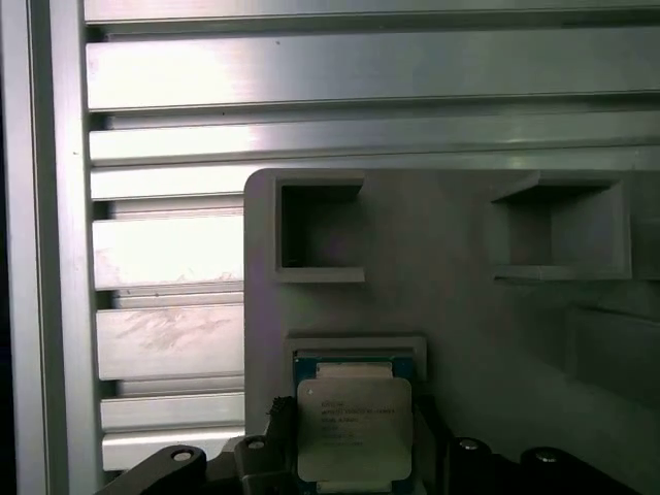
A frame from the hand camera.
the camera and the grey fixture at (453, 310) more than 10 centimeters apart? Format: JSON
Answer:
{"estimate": true}
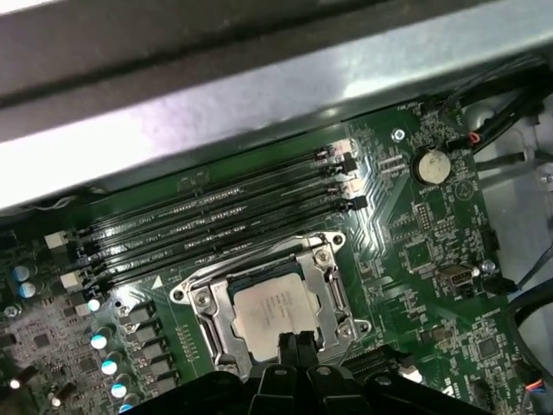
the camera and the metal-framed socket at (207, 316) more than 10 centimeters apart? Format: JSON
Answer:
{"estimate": true}
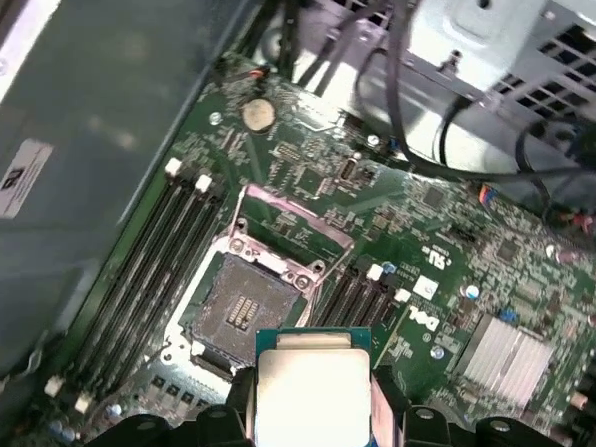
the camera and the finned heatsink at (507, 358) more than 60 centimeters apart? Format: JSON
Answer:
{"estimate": false}
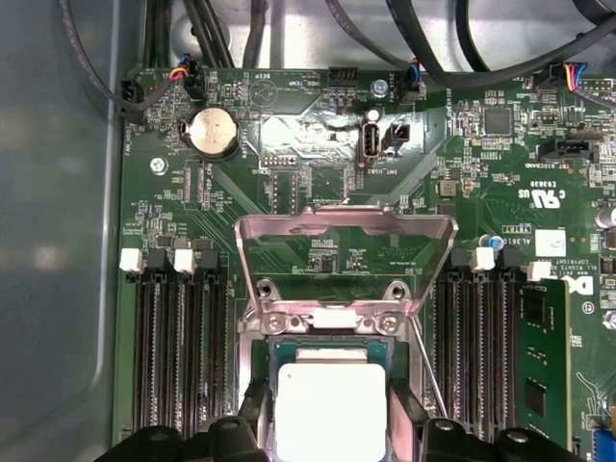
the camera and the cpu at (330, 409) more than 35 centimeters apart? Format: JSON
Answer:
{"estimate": false}
